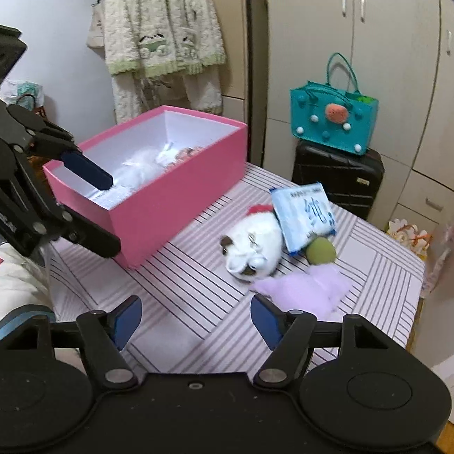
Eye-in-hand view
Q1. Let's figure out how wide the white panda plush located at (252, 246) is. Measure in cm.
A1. 7.4

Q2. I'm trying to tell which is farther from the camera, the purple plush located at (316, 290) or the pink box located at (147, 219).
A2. pink box

